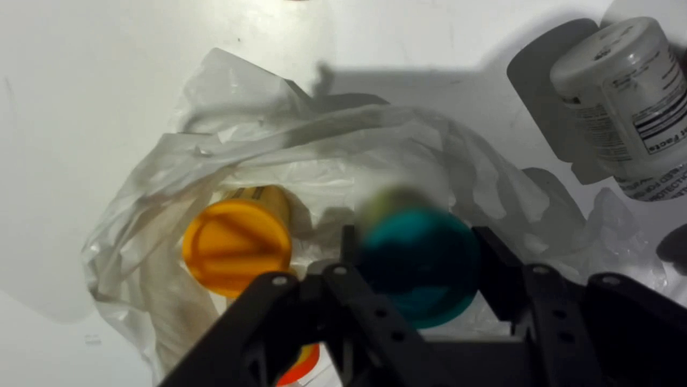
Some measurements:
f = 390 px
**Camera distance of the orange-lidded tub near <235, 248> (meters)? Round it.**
0.19 meters

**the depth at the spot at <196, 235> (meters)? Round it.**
0.19 meters

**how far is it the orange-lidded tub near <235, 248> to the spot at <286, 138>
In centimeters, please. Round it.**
6 centimeters

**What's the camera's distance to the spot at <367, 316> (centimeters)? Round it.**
9 centimeters

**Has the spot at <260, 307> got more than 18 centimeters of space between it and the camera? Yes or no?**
No

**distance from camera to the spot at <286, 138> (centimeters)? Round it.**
18 centimeters

